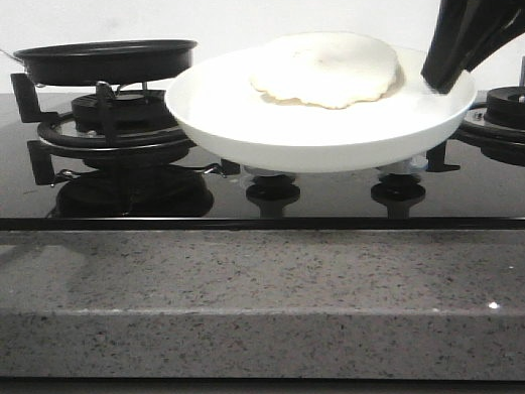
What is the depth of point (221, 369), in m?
0.24
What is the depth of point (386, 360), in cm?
24.0
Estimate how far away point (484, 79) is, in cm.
77.5
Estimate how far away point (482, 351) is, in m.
0.24
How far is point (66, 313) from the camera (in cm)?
23.4
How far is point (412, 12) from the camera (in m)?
0.74
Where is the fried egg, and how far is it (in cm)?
(317, 67), 33.0 cm
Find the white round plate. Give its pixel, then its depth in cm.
(220, 89), 34.7 cm
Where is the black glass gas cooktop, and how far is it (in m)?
(123, 155), 0.450 m
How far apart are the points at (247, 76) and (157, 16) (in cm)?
15.8
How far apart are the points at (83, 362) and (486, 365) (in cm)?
19.7
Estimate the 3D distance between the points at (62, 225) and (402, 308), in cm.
22.2
